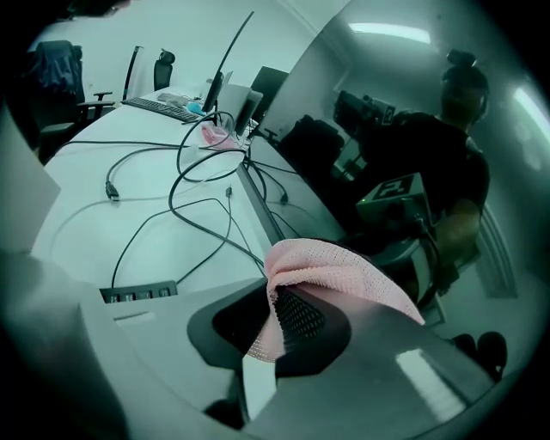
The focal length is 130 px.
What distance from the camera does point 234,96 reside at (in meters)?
0.526

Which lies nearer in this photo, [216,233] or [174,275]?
[174,275]

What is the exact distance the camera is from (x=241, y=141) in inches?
23.64

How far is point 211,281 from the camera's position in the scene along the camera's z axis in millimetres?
172

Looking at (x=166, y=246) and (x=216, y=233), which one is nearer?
(x=166, y=246)

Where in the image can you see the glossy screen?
[387,120]

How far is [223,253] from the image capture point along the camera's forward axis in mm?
208

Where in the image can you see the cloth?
[334,275]

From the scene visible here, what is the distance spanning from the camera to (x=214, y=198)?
0.271 metres

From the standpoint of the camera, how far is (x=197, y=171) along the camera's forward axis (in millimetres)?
297

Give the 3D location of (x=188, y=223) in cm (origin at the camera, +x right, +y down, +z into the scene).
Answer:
(-15.7, 1.6, 20.9)

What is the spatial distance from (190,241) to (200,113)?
0.840 meters

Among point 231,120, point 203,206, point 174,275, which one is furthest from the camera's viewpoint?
point 231,120

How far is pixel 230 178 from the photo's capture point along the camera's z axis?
0.343 m

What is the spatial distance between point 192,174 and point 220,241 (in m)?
0.193

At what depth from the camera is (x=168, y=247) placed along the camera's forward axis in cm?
16.9

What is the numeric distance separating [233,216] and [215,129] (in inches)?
17.00

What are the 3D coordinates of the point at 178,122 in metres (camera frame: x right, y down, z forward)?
(-0.428, -0.409, 0.418)

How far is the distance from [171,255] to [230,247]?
3.90 inches
